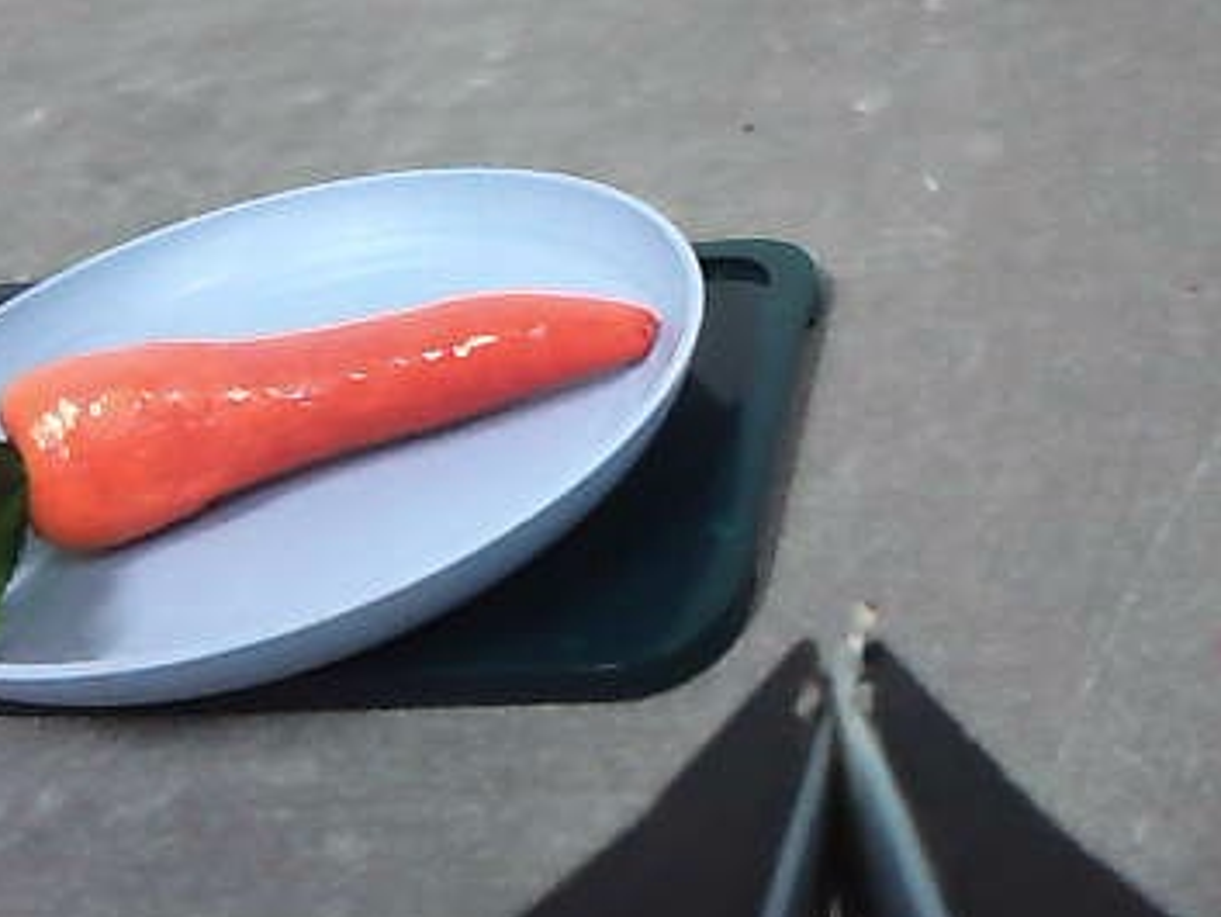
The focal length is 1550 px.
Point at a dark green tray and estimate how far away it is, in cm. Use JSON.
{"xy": [638, 600], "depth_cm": 31.3}
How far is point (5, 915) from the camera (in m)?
0.277
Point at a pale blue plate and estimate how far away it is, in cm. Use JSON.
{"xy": [344, 555], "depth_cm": 33.2}
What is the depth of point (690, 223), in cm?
45.4
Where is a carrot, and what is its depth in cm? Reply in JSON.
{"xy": [143, 434], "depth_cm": 32.6}
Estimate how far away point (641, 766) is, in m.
0.285
